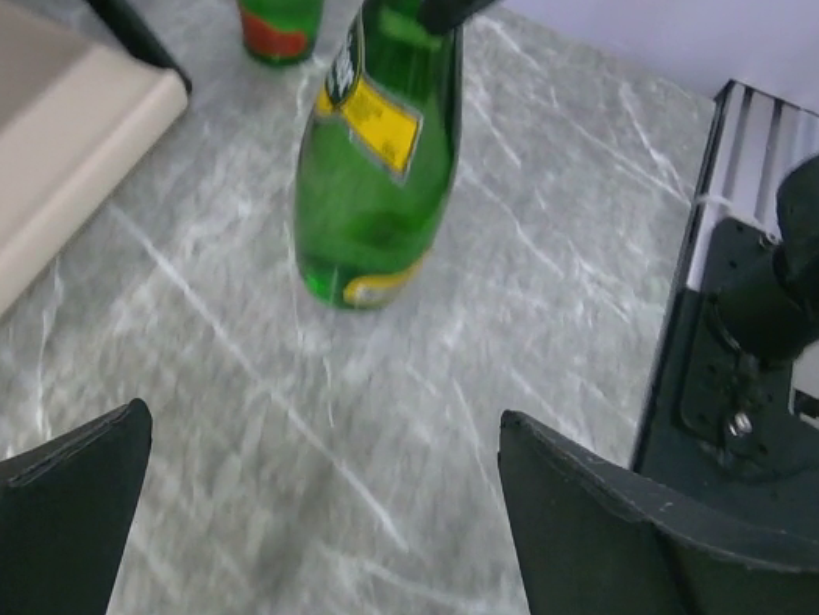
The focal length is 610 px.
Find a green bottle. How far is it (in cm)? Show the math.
Position in the image: (372, 174)
Opposite edges: (308, 121), (455, 158)
Size in pixels = sqrt((455 - 308)^2 + (158 - 121)^2) = 152 px
Real size ≈ 5.9 cm
Depth = focal length * real size / size in pixels = 610 * 5.9 / 152 = 23.7 cm
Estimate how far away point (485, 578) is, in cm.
32.6
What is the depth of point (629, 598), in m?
0.080
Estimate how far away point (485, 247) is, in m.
0.433
